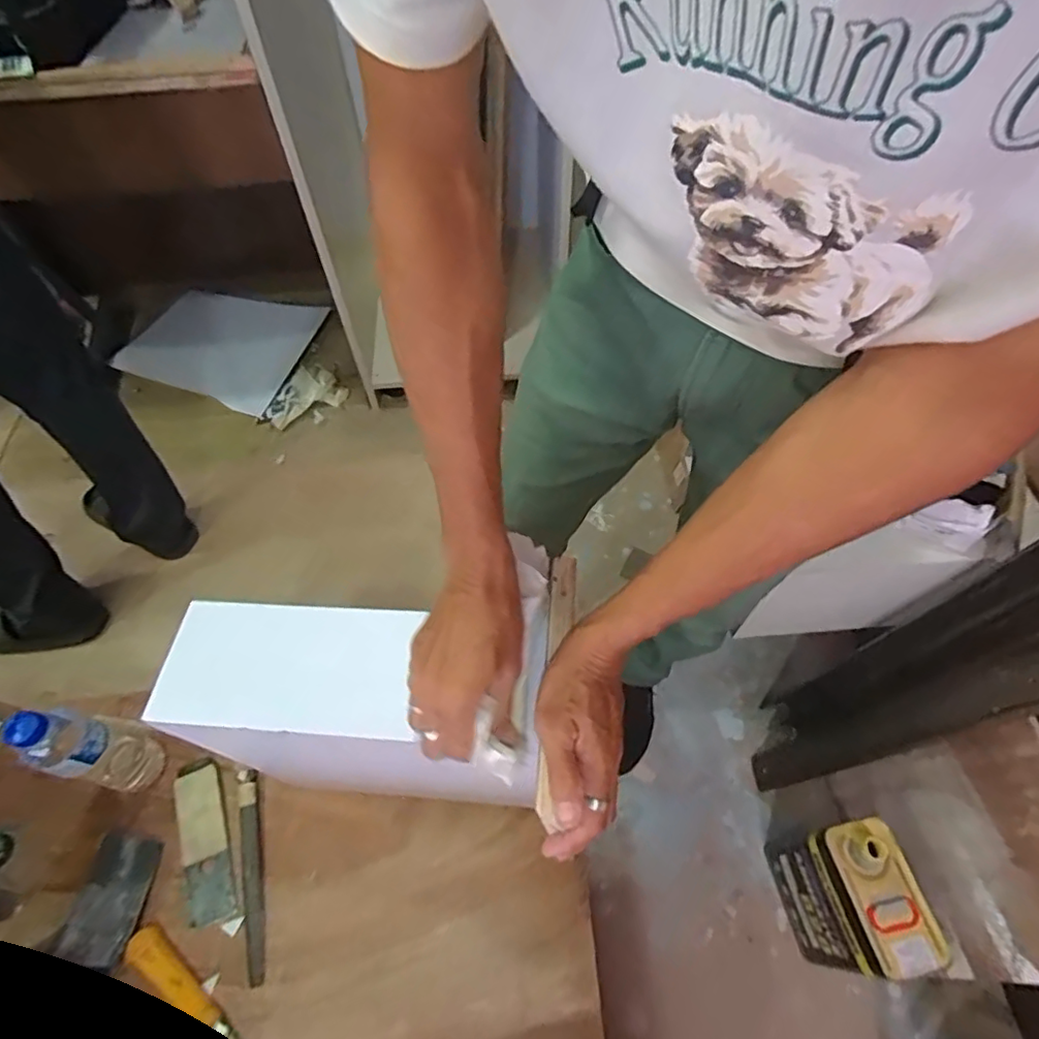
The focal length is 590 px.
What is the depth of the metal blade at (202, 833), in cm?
69.5
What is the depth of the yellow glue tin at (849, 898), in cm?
89.0
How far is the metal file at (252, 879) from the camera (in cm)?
67.0
